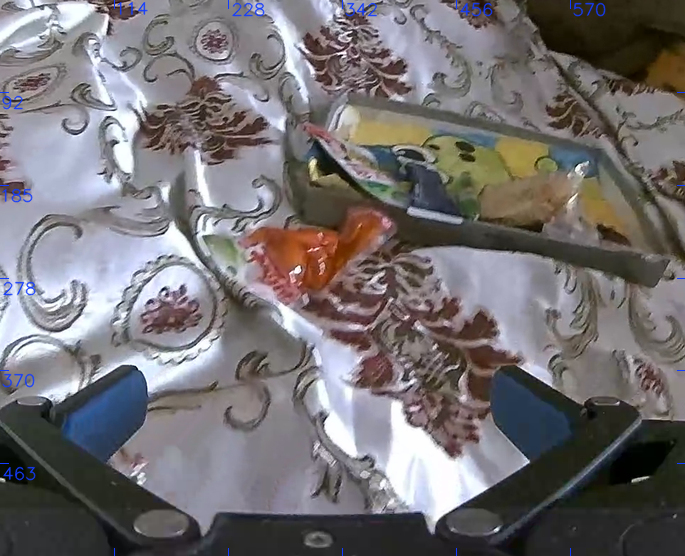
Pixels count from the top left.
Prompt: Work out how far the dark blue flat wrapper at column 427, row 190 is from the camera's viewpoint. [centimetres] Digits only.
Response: 45.9

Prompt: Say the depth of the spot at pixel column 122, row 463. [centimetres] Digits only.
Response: 20.5

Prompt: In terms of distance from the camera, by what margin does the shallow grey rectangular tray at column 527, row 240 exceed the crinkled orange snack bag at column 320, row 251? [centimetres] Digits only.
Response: 6.4

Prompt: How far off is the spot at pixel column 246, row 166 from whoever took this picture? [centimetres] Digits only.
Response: 44.9

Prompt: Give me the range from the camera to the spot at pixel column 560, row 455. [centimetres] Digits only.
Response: 7.7

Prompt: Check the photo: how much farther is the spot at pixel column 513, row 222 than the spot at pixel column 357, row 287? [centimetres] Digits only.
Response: 7.3

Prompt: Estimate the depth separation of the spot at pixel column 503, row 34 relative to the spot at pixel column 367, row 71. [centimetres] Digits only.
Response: 12.1

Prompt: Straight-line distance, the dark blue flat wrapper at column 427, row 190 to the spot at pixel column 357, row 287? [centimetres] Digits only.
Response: 13.3

